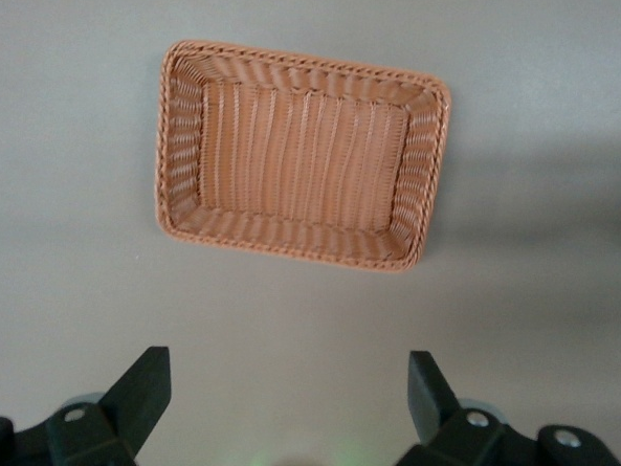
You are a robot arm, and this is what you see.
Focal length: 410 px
The brown wicker basket seen at (303, 60) - up or down from the gripper's centerline in the wrist image? Format: JSON
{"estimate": "up"}
Give the depth of the brown wicker basket seen at (303, 60) relative to the camera. Answer in cm. Format: JSON
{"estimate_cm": 46.6}
